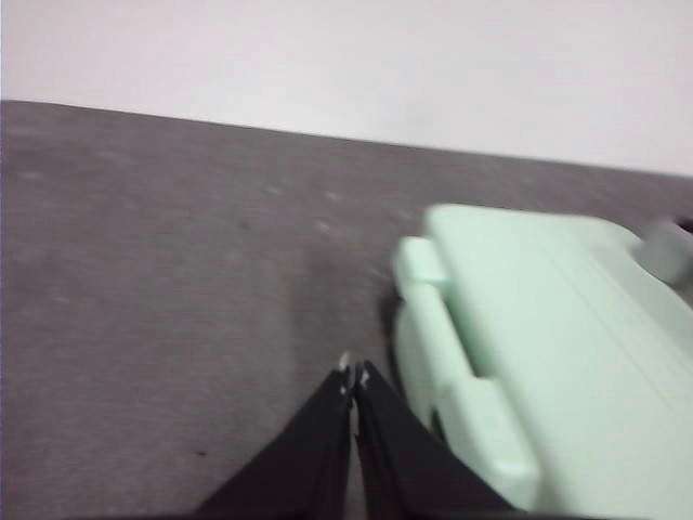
**Question:** In this picture, how far from the camera is the grey desk at [162, 281] in m? Just the number.
**Answer:** 0.375

**Question:** Range to the surface at [480, 330] in m? Just the number.
**Answer:** 0.253

**Question:** How far do you reckon the surface at [572, 488] is from the grey desk at [162, 281] in m? Just the number.
**Answer:** 0.305

